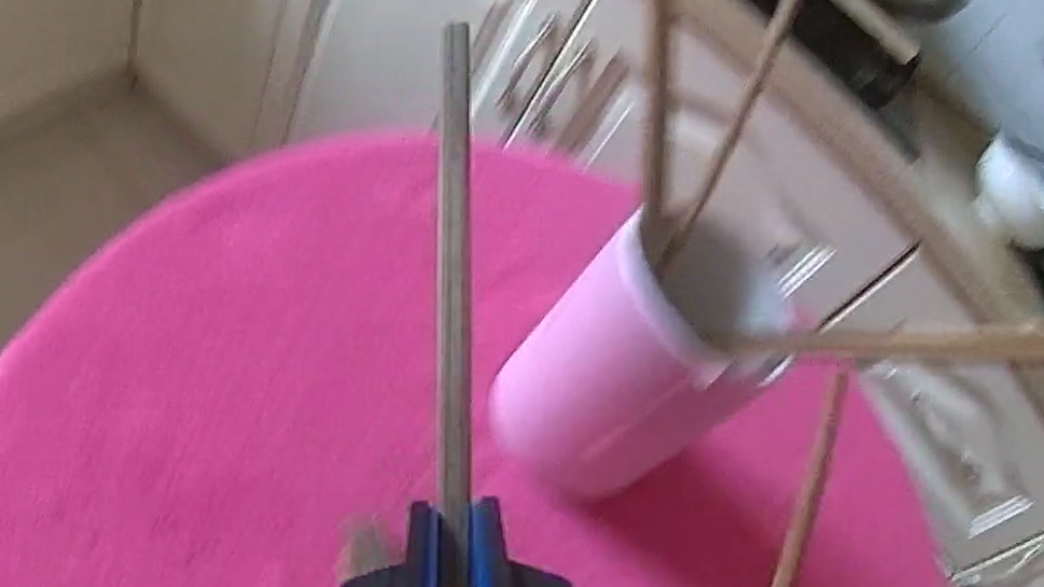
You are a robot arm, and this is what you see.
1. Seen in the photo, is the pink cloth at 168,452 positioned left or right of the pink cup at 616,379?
left
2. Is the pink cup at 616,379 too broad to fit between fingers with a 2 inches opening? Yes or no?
yes
